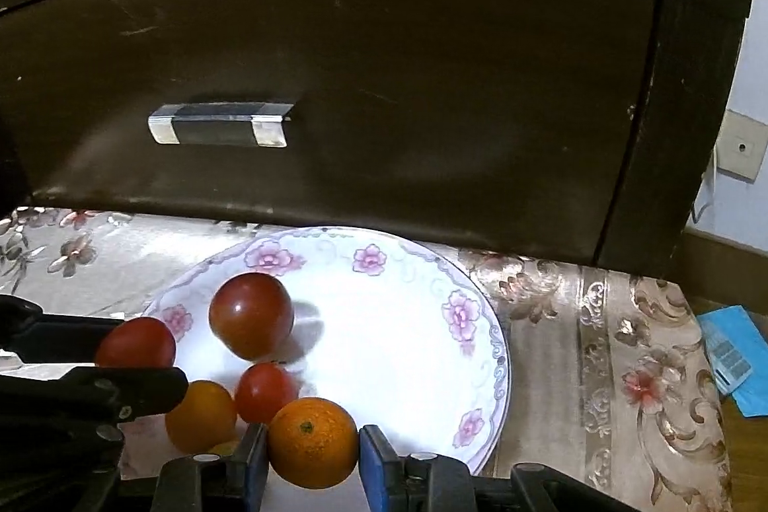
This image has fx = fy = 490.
Of the left or right border of the picture, which does the dark brownish-red tomato at pixel column 250, row 314 sit nearer to? Format: JSON
Answer:
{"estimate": "left"}
Does reaching the orange at pixel column 312, row 440 with the camera take a longer move than reaching the dark brownish-red tomato at pixel column 250, row 314? Format: JSON
Answer:
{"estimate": "no"}
With y measured downward from the top of the image, whose center has the higher y number, the orange at pixel column 312, row 440 or the dark brownish-red tomato at pixel column 250, row 314? Format: JSON
Answer:
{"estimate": "the orange"}
If this photo were rotated 180 degrees, would the dark brownish-red tomato at pixel column 250, row 314 end up left of centre? Format: JSON
Answer:
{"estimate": "no"}
